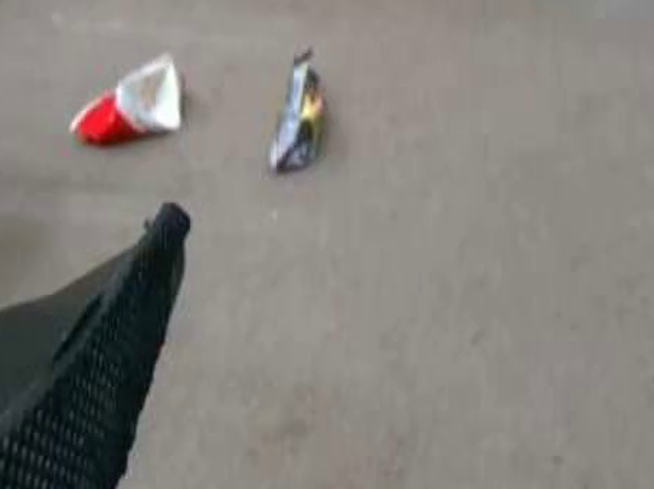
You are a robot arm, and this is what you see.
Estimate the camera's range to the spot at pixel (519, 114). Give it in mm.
Close to 1007 millimetres.
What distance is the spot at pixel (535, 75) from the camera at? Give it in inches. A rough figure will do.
Around 43 inches.
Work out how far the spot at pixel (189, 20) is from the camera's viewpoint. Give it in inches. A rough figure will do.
Looks like 50 inches.
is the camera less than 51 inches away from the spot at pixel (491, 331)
Yes.
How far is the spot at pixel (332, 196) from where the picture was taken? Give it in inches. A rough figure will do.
Estimated at 35 inches.
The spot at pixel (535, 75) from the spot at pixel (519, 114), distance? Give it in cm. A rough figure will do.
It comes to 12 centimetres.
